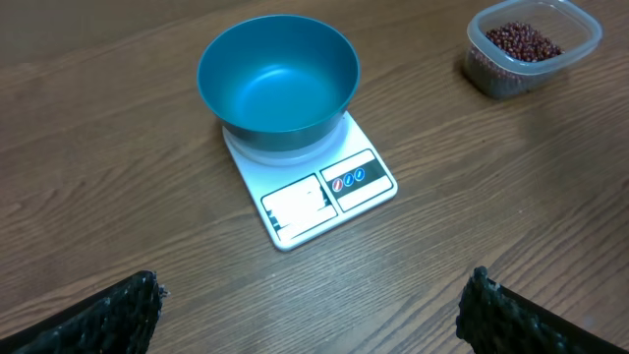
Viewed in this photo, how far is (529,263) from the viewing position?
0.335m

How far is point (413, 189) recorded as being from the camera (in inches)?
14.85

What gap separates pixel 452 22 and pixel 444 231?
0.374 metres

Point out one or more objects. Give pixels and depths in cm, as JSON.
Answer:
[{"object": "blue bowl", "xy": [278, 79], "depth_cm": 40.1}, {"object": "white scale", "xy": [329, 191], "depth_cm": 35.4}]

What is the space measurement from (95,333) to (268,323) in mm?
259

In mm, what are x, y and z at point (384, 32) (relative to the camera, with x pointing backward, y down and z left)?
(-514, -234, -112)

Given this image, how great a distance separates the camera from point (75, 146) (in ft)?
1.332

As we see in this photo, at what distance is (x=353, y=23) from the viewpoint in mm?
526

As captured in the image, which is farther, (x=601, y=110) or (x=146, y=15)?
(x=146, y=15)

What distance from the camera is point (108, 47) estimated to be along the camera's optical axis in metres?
0.496

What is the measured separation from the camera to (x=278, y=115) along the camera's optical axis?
37.7 centimetres

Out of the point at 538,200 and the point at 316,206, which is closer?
the point at 316,206

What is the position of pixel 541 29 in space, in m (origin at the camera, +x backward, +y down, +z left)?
(-0.463, -0.218, -0.330)

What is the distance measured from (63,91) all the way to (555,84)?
0.710 m

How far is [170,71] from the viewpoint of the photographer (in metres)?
0.471

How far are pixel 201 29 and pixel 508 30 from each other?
1.522 feet

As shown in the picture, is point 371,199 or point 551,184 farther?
point 551,184

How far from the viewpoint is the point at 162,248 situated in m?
0.342
